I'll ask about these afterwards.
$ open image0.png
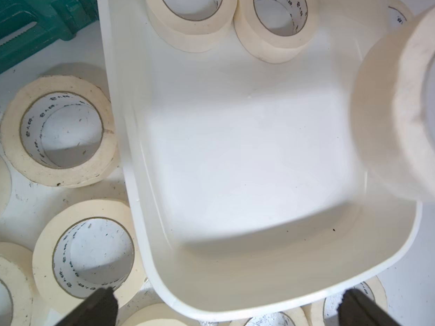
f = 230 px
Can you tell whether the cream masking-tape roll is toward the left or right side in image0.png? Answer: left
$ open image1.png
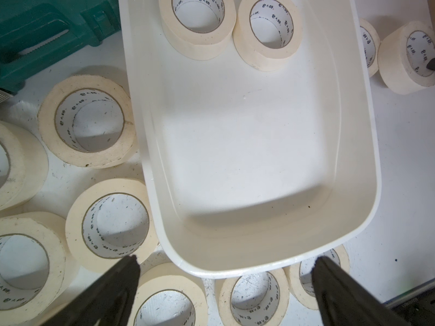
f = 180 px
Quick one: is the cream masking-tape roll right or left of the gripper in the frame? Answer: left
